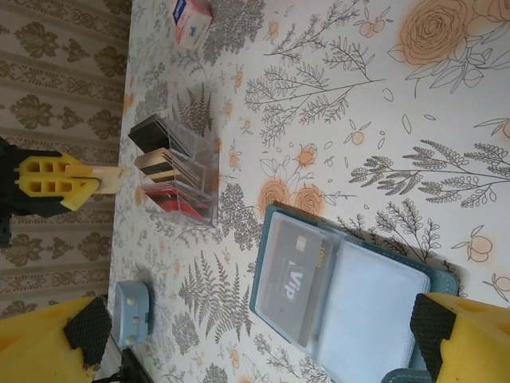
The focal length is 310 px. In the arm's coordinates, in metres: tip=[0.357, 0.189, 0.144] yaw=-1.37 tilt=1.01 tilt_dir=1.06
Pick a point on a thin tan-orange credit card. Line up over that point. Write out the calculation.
Thin tan-orange credit card: at (110, 175)
Where the gripper would land: (430, 274)
Gap right in the image ≈ -0.254 m
Gap up in the image ≈ 0.085 m
Image right, in the arm's axes = (cos(yaw), sin(yaw)) = (cos(-1.37), sin(-1.37)) = (0.199, -0.980)
Image up, in the arm's axes = (-sin(yaw), cos(yaw)) = (0.980, 0.199)
Move = gap right · image right + gap up · image up = -0.254 · (0.199, -0.980) + 0.085 · (0.980, 0.199) = (0.033, 0.266) m
Goal = tip + move = (0.357, 0.189) + (0.033, 0.266) = (0.390, 0.455) m
Length of the move = √(0.033² + 0.266²) = 0.268 m
Already lined up (within 0.02 m)? 0.268 ≥ 0.02, so no
